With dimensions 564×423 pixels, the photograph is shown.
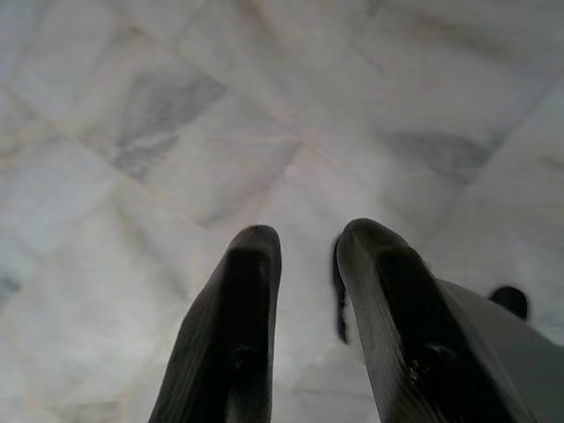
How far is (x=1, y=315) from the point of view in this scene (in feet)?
2.398

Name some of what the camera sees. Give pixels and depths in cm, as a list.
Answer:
- pale marble floor tiles (151,132): 69.5 cm

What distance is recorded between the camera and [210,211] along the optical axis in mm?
670

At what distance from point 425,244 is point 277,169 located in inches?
11.68

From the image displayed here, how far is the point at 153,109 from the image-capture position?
2.303 ft

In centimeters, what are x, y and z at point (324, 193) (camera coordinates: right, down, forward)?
(7.3, -2.9, 65.2)

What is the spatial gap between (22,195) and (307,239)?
622 mm

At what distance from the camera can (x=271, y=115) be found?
2.176 feet

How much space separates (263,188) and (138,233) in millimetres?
257

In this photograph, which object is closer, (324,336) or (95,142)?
(324,336)

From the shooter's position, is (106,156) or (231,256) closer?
(231,256)

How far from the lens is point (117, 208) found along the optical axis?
0.695m

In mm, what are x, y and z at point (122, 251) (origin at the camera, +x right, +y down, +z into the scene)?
(-312, 82, 689)

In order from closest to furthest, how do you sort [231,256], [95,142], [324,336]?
[231,256] → [324,336] → [95,142]

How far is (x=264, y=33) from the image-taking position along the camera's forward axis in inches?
26.30

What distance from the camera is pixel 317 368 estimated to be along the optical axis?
2.096 ft

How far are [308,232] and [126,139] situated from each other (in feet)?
1.324

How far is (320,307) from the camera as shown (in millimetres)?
642
